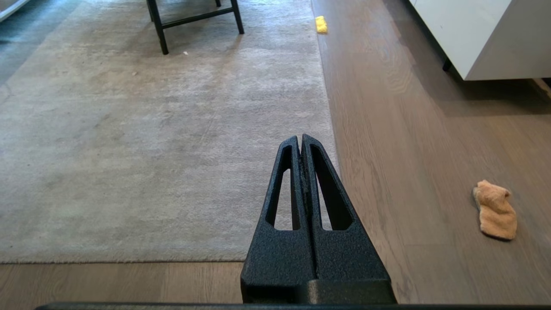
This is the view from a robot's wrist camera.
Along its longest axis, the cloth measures 0.16 meters.
